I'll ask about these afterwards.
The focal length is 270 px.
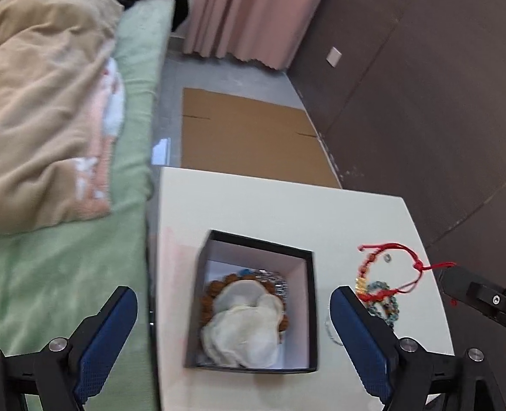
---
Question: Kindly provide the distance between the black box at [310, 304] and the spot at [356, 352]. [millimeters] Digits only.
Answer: 154

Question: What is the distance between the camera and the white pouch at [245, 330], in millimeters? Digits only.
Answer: 211

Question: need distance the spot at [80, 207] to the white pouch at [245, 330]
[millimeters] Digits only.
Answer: 205

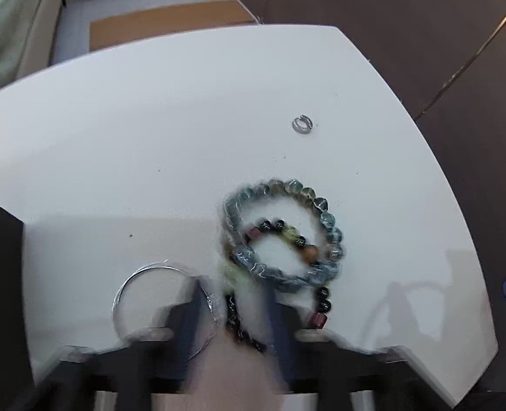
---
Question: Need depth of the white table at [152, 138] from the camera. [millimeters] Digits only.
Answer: 147

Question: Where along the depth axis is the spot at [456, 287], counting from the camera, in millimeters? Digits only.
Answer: 151

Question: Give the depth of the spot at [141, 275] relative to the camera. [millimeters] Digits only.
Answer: 119

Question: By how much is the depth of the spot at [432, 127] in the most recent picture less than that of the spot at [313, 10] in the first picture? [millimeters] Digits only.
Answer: 784

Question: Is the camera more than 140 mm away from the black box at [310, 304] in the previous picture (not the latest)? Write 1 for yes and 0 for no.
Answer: 1

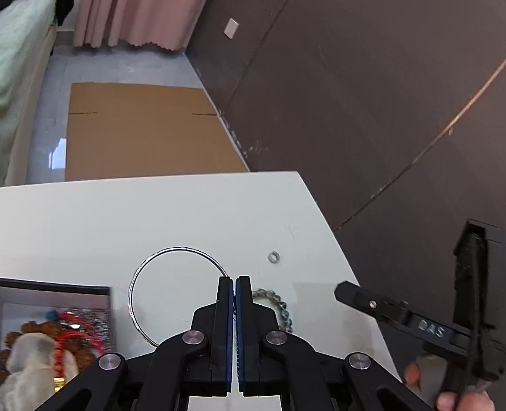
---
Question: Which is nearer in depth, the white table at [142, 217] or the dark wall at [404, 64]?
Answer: white table

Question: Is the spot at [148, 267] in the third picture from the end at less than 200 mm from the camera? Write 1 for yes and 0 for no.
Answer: 0

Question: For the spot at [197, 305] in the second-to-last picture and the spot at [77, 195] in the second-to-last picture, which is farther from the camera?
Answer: spot at [77, 195] in the second-to-last picture

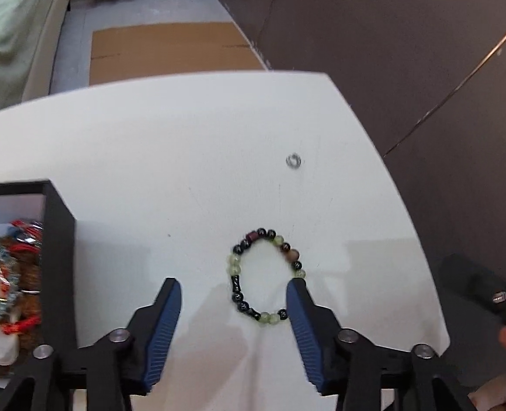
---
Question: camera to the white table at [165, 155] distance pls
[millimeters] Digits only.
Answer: 202

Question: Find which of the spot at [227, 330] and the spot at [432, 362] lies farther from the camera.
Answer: spot at [227, 330]

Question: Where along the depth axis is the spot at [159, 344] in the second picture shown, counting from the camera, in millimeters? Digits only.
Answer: 73

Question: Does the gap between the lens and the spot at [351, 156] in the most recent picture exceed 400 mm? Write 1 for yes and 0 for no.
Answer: 0

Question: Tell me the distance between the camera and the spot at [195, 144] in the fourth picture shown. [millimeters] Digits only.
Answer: 215

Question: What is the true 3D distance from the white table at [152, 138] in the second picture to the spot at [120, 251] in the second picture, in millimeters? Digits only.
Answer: 68

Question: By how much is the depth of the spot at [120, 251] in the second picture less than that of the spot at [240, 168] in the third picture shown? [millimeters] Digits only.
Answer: 941

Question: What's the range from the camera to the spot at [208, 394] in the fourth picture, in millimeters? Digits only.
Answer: 140

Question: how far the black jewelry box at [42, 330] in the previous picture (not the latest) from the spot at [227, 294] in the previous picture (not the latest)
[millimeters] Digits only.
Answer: 152

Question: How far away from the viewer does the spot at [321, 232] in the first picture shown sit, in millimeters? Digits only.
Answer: 355

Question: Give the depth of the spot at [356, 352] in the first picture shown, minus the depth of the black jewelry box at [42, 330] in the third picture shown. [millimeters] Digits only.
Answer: -49

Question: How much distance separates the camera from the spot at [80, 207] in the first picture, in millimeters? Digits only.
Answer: 236

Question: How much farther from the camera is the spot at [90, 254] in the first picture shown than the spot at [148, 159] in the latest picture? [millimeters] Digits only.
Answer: 36

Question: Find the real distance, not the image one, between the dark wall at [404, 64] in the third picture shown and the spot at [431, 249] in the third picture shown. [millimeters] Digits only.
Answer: 465

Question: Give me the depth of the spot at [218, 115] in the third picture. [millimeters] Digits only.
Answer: 1224

